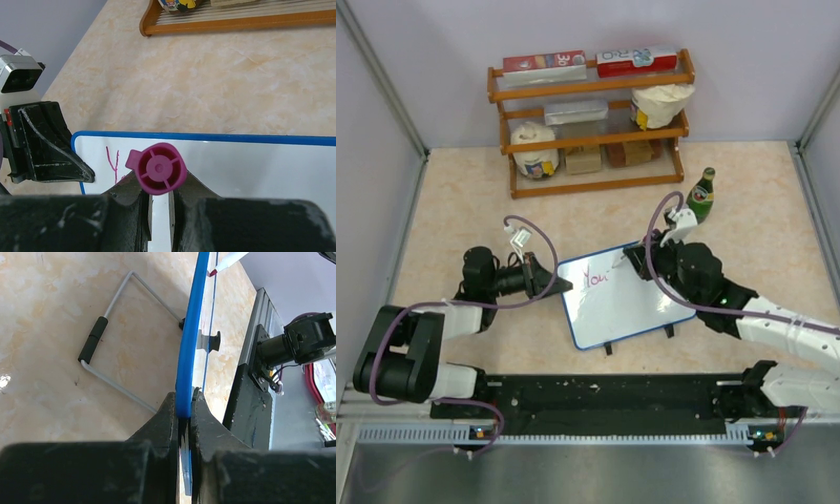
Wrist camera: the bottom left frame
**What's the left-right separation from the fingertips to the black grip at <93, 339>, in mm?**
left: 87mm

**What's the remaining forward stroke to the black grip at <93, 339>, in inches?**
3.6in

